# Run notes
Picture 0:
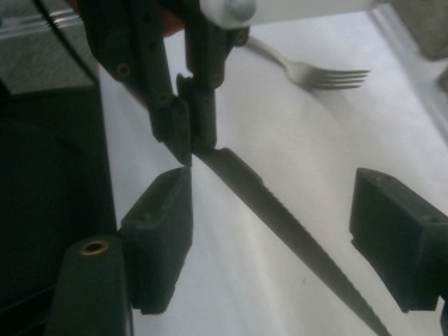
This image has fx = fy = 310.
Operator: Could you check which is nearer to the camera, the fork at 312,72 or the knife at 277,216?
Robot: the knife
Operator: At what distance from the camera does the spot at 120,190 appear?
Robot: roughly 20.5 centimeters
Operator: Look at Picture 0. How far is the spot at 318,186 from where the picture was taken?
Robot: roughly 20.3 centimeters
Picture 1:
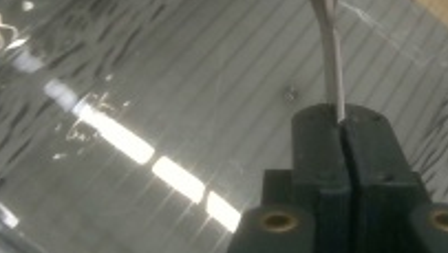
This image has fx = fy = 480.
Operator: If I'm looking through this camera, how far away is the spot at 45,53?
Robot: roughly 23.0 centimeters
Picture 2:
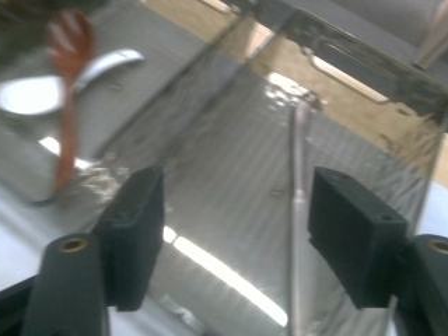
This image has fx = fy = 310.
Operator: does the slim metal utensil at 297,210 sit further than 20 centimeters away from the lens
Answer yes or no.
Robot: yes
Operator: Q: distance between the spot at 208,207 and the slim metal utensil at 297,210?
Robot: roughly 7.7 centimeters
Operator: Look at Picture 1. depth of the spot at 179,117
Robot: roughly 23.8 centimeters
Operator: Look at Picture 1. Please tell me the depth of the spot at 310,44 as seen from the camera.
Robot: roughly 26.2 centimeters
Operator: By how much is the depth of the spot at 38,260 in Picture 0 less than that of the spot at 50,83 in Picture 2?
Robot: 4.8 centimeters
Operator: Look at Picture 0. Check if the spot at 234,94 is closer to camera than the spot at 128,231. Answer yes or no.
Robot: no
